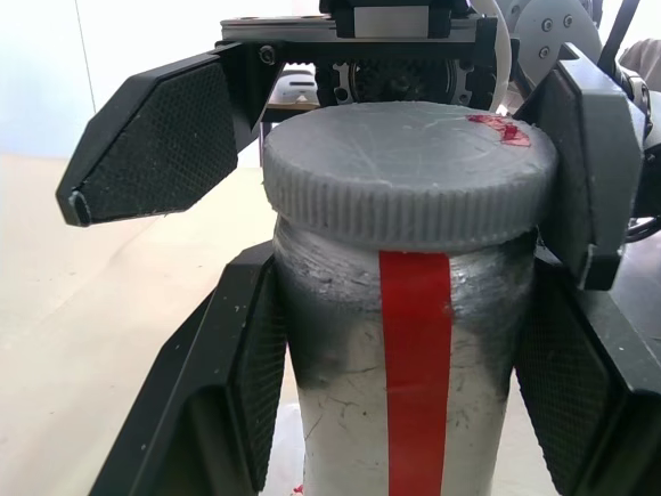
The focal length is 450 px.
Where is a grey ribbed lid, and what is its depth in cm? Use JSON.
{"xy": [383, 176], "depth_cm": 6.1}
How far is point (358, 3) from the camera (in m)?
0.107
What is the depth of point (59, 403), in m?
0.262
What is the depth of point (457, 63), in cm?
11.4
